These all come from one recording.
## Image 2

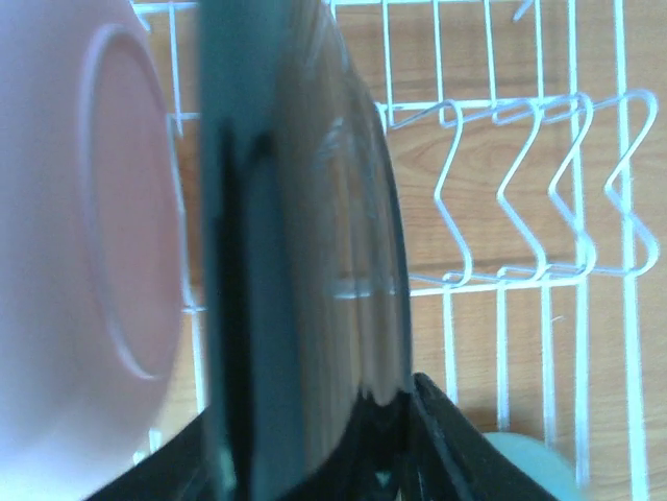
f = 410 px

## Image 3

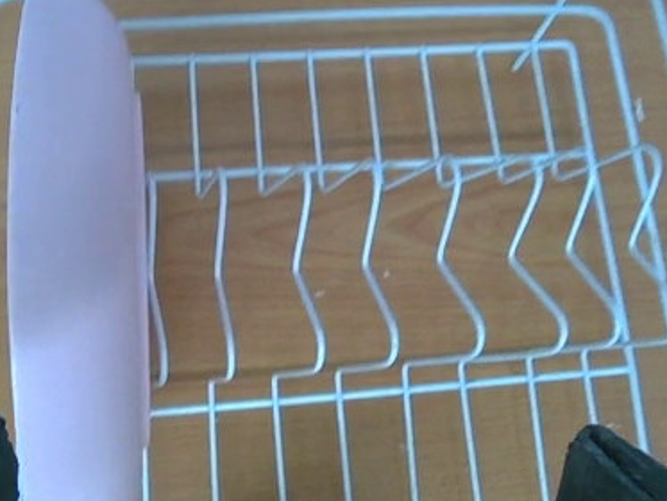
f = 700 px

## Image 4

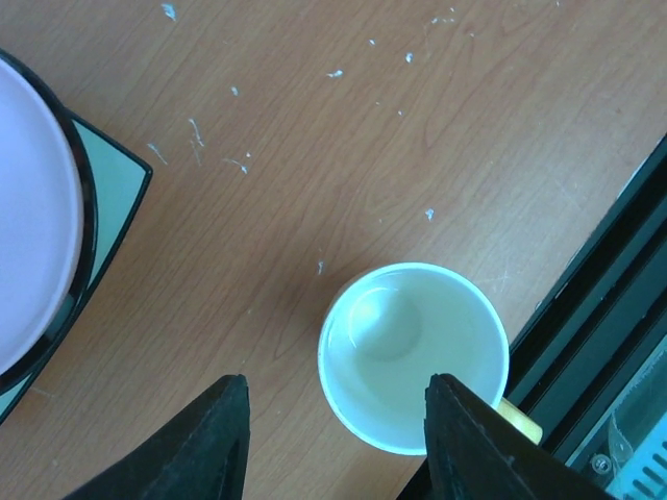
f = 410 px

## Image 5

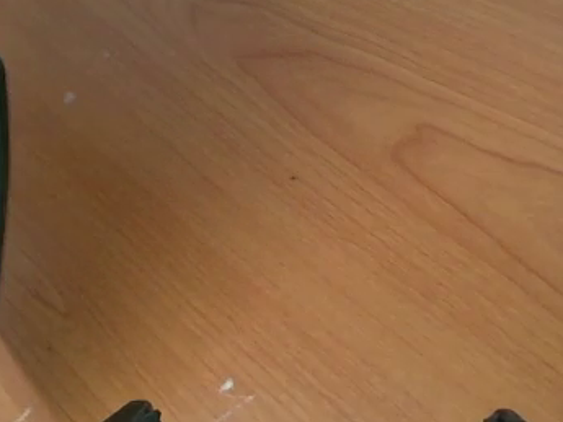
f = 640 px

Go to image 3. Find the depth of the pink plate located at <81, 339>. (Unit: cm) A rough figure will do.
16 centimeters
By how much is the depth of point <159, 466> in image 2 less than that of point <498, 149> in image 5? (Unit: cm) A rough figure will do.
22 centimeters
